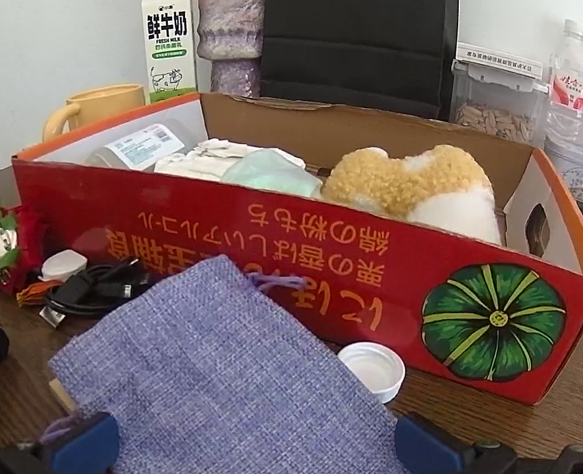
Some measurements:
Which one is deeper in the image, the purple pouch at <223, 379> or the red box at <315, 269>?
The red box, it's more distant.
Check if point <411, 437> is closer to camera than point <559, 205>. True or false?
true
Guess how far point <406, 145> is from the lens.
I'd estimate 356 millimetres.
How far into the scene is point <184, 337>, counting from the camera?
Roughly 145 millimetres.
How much more depth does point <293, 58> have than point <200, 410>?
About 419 millimetres.
How far back from the lens is point <576, 412>?
Point <576, 412> sits about 157 millimetres away.
